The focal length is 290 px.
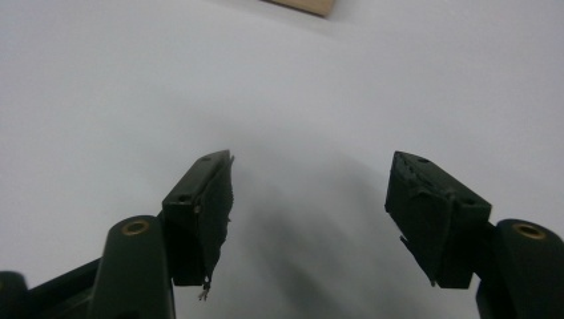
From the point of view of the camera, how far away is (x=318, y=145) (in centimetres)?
14.3

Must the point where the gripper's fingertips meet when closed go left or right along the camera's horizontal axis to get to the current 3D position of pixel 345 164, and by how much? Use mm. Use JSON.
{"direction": "right", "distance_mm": 22}

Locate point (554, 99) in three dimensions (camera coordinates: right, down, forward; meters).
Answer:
(0.164, -0.036, 0.173)

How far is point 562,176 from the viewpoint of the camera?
0.146m

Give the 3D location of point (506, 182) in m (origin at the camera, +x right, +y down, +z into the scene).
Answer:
(0.110, 0.012, 0.141)

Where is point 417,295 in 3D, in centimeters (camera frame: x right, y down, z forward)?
(5.3, 5.4, 11.3)

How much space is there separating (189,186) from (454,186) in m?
0.068

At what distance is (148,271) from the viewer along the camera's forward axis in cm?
5.5

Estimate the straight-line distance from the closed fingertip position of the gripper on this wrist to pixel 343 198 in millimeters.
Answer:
29

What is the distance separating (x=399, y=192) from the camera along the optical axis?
0.288 ft

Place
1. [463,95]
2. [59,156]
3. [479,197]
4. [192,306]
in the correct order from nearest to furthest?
[479,197]
[192,306]
[59,156]
[463,95]

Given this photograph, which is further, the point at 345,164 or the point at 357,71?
the point at 357,71

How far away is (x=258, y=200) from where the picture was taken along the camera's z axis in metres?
0.127

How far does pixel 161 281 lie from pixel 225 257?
6.4 centimetres

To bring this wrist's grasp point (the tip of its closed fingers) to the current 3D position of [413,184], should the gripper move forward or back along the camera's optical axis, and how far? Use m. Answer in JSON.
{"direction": "back", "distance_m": 0.031}

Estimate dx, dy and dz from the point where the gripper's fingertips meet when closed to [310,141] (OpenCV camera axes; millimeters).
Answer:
(6, -15, 32)

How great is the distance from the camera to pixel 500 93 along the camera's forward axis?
17.2 cm

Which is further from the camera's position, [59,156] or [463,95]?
[463,95]

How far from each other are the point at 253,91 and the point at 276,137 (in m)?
0.032

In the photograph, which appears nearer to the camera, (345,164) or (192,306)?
(192,306)

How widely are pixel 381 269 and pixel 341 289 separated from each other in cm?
1.9

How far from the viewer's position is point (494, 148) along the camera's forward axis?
0.151 m

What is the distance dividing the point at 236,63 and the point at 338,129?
0.071m

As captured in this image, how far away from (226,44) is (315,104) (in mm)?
67

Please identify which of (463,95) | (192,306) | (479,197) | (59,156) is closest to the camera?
(479,197)

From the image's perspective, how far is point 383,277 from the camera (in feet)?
0.377

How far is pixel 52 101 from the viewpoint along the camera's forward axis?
0.144 metres
